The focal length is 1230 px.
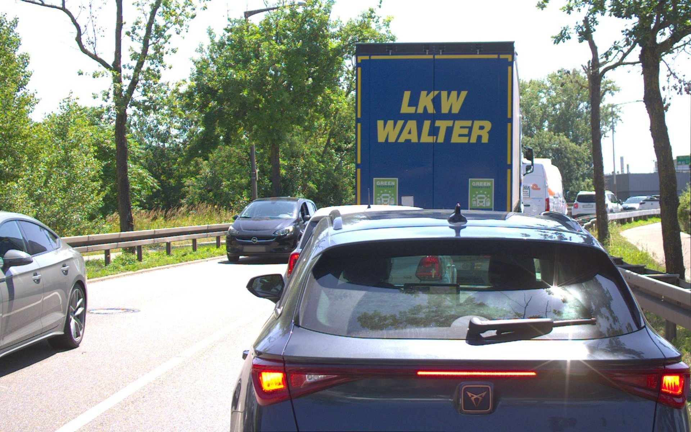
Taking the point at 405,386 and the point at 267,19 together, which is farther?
the point at 267,19

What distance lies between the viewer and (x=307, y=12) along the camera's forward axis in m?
38.9

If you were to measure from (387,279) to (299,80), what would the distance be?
3580 cm

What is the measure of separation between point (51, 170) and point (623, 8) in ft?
75.5

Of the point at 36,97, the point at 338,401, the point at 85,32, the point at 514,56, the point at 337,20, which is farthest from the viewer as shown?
the point at 337,20

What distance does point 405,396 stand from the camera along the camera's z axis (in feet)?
12.8

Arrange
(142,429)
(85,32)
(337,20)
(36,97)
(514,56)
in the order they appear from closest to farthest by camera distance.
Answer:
(142,429), (514,56), (85,32), (36,97), (337,20)

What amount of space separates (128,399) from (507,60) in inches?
468

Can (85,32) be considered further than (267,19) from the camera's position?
No

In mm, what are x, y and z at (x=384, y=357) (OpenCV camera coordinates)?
(134, 467, 3971)

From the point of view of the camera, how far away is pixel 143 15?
91.4 feet

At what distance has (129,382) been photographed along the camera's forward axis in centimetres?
1033

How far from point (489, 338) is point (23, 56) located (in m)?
28.7

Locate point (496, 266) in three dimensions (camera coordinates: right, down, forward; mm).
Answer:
(532, 188, 4292)

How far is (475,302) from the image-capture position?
4.23 m

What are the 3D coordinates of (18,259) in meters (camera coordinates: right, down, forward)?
(-2.81, 0.41, 10.69)

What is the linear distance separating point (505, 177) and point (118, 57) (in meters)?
11.5

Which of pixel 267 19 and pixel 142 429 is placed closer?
pixel 142 429

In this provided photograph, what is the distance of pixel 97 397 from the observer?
939cm

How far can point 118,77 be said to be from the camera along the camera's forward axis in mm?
27632

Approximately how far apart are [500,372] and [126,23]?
84.1 ft

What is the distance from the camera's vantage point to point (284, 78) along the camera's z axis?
126 feet

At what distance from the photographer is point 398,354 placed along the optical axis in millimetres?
3985
